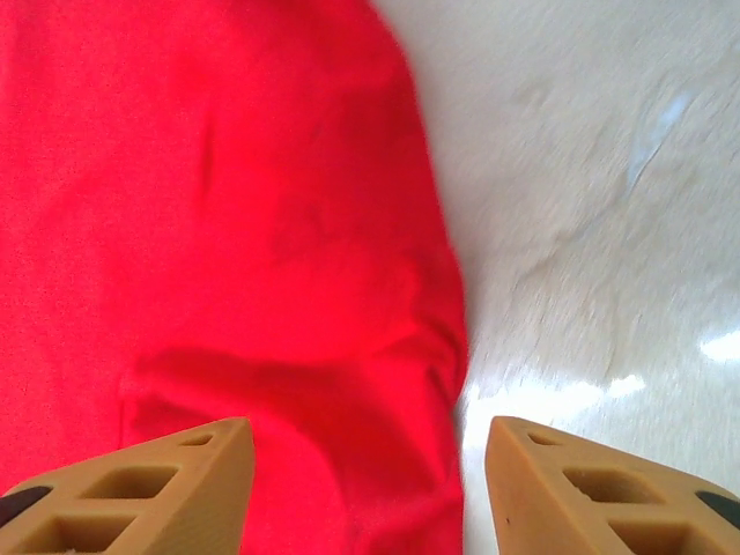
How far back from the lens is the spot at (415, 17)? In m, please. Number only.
0.13
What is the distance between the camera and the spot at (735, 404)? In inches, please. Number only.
5
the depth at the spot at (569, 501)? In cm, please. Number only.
6
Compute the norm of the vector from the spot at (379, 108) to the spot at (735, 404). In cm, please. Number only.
13
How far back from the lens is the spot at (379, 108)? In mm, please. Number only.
134
